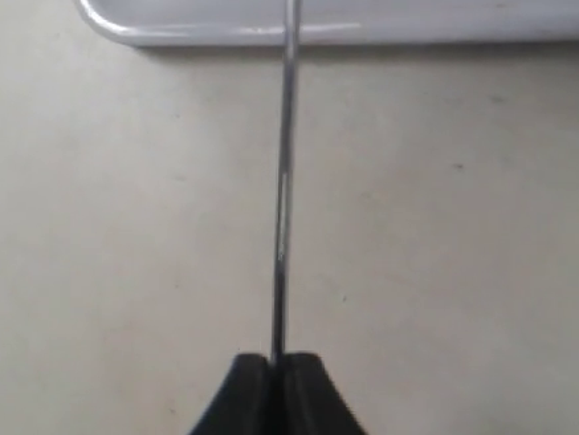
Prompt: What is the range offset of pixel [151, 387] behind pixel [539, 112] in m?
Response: 0.042 metres, approximately.

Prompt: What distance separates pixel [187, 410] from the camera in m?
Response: Maybe 0.198 metres.

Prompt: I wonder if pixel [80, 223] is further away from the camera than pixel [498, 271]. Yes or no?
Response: yes

